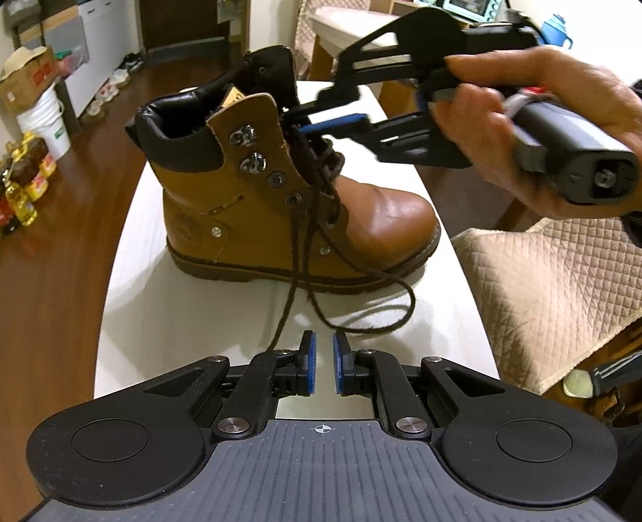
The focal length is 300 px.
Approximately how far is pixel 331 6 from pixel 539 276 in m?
1.698

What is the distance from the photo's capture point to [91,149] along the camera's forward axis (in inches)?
55.48

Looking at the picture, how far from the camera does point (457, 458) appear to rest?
0.045 meters

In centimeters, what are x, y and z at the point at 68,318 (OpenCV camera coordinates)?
(-99.4, 22.4, 87.4)

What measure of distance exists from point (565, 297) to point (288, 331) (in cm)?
76.1

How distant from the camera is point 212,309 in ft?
0.884

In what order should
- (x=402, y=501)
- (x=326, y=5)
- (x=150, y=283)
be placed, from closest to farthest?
(x=402, y=501)
(x=150, y=283)
(x=326, y=5)

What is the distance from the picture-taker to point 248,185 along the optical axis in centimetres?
18.9

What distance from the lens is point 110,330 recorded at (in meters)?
0.237

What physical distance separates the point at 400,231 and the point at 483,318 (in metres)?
0.510

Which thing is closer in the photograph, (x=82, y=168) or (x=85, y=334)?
(x=85, y=334)

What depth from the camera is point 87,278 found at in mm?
977

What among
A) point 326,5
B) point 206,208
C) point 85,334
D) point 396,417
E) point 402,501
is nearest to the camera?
point 402,501

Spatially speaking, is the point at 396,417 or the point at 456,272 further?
the point at 456,272

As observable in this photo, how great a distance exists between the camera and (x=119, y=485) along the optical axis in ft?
0.111

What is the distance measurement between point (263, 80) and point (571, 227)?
88.6cm

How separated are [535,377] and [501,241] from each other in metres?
0.351

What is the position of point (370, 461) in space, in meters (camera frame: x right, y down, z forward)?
(0.010, 0.038, 0.048)

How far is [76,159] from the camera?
4.440ft

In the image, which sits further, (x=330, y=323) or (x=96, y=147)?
(x=96, y=147)

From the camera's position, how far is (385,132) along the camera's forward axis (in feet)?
0.672

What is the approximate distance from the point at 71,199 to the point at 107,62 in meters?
1.644

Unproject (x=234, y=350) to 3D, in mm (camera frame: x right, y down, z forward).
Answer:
(-76, 78, 251)
